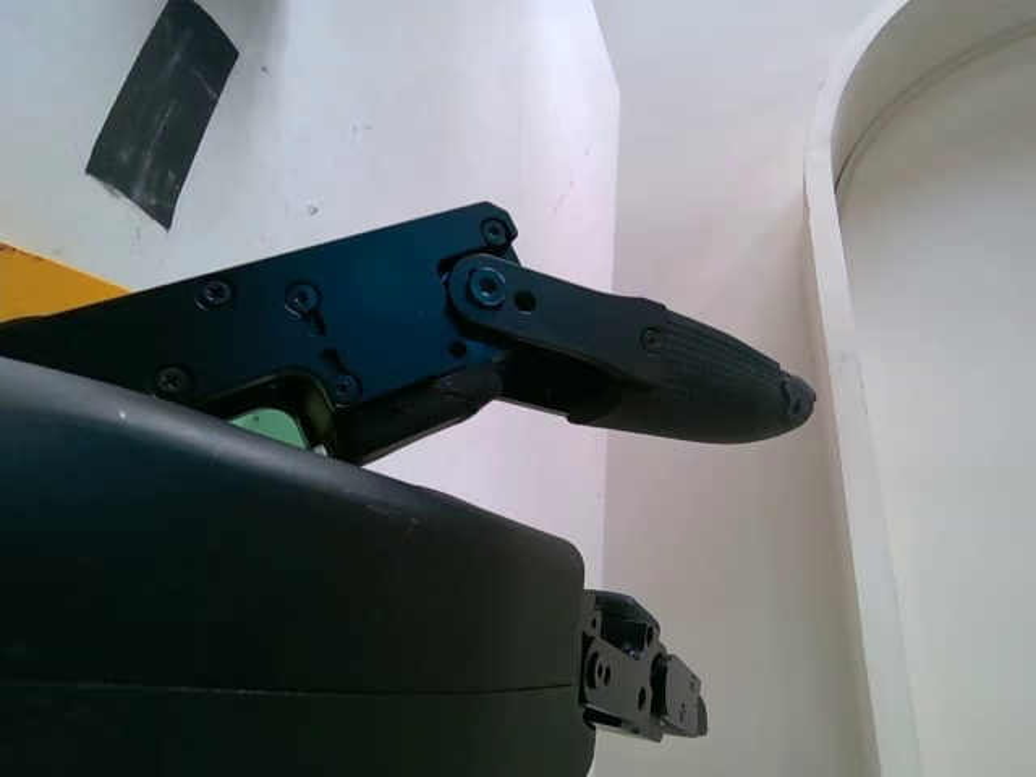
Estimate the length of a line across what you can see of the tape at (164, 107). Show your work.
Real span ≈ 2.9 cm
Opposite edges: (120, 91), (206, 125)
Apparent span = √((206 − 120)² + (125 − 91)²) = 92 px
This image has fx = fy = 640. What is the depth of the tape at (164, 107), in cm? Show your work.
Distance = focal length × real span ÷ apparent span = 640 × 2.9 ÷ 92 = 20.2 cm
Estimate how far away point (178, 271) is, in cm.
20.8
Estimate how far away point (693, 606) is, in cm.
64.6
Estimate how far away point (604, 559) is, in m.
0.697
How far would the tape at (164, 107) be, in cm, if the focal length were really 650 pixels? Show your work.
Distance = focal length × real span ÷ apparent span = 650 × 2.9 ÷ 92 = 20.5 cm
